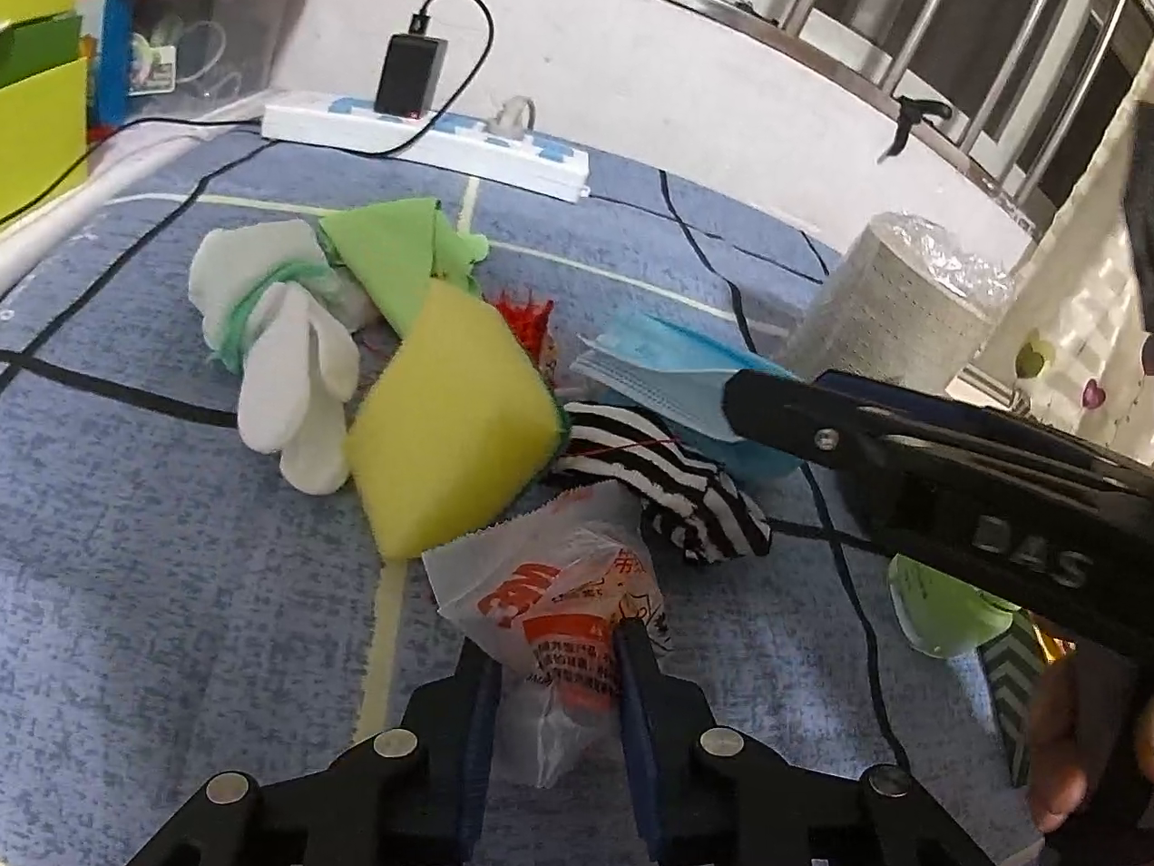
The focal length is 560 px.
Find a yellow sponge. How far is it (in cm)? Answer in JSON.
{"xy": [458, 421], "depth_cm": 12.3}
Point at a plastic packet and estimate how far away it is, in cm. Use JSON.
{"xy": [539, 589], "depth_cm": 10.5}
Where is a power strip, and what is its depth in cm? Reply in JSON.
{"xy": [539, 163], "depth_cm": 35.1}
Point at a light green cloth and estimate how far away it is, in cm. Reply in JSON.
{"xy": [393, 250], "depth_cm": 21.7}
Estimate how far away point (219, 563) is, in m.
0.13
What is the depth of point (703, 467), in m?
0.17
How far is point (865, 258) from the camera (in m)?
0.21
